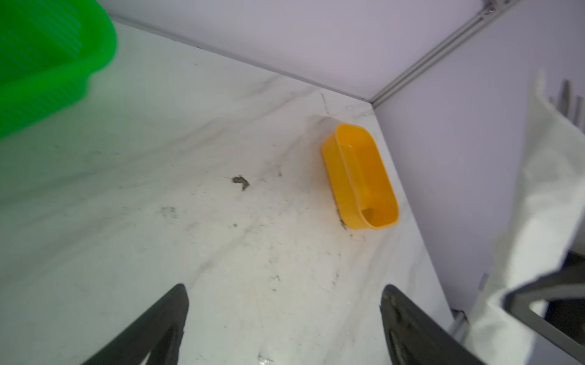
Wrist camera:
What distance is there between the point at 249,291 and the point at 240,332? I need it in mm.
approximately 49 mm
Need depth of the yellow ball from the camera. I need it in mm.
not in frame
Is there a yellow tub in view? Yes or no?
yes
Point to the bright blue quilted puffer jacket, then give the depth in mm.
no bright blue quilted puffer jacket visible
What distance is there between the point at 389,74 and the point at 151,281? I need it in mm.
approximately 831 mm
